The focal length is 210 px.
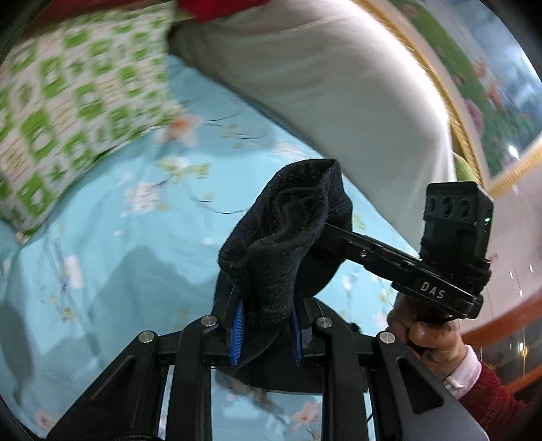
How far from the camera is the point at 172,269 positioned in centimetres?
24.0

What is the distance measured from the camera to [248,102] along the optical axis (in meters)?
0.423

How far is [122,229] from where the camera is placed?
21.3 cm

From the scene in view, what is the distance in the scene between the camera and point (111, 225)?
20.3 centimetres

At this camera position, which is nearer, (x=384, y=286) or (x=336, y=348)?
(x=336, y=348)

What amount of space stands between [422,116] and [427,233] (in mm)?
343

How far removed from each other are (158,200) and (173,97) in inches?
9.40

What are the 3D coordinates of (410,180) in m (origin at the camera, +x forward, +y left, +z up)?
(0.475, -0.401, 0.130)

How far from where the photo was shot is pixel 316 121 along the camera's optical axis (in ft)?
1.375

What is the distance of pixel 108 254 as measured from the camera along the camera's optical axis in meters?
0.190

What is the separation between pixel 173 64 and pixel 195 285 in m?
0.479

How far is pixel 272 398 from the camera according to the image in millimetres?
225

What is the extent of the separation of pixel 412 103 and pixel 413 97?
0.014m

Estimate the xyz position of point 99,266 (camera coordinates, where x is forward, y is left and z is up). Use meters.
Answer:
(0.178, 0.191, -0.045)

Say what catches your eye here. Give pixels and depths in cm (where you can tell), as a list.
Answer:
- pants (281, 244)
- floral turquoise bedsheet (142, 244): 22.5 cm
- pale striped cushion (325, 85): 32.9 cm

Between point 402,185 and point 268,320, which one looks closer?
point 268,320

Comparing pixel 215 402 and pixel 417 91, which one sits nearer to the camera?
pixel 215 402

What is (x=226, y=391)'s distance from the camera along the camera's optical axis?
7.92 inches
